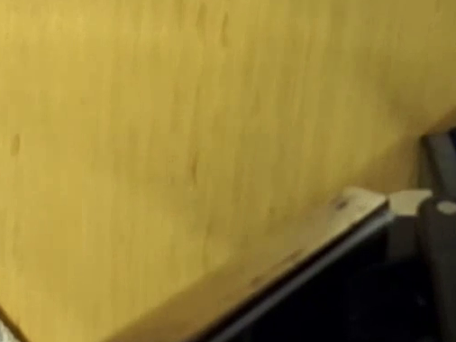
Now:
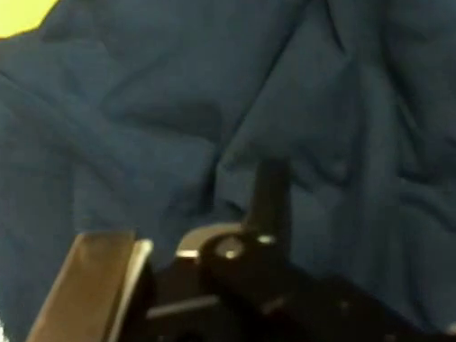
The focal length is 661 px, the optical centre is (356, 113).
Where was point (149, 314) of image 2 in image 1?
on the gripper
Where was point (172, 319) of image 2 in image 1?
on the gripper
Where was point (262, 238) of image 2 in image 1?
on the gripper
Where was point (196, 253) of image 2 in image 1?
on the gripper
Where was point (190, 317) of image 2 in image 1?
on the gripper
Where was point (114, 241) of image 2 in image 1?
on the gripper
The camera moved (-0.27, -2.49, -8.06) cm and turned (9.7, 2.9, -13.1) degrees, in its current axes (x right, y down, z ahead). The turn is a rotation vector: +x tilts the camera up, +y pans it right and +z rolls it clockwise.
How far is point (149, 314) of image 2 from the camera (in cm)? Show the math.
Match in image 1: it moves with the camera, so can't triangulate
Depth ≈ 10.8 cm
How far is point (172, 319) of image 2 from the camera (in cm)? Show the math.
Match in image 1: it moves with the camera, so can't triangulate
Depth ≈ 11.1 cm
